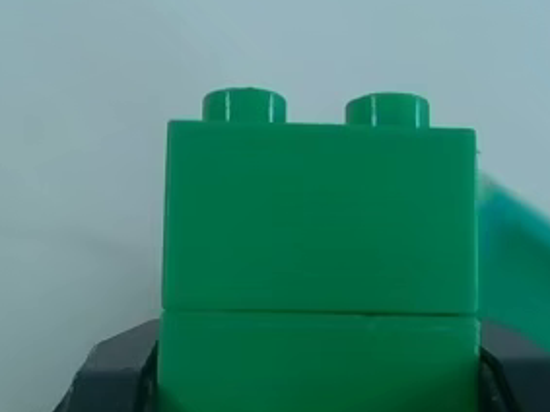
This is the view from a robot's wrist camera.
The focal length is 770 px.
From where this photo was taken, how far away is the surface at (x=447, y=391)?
8 cm.

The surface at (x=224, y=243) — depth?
8 cm.

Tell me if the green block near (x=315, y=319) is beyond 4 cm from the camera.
Yes.

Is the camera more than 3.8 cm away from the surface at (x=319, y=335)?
Yes.

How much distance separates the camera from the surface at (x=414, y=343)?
8 cm.

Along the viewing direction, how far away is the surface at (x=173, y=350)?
8 cm.

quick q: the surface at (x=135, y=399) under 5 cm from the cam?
No.

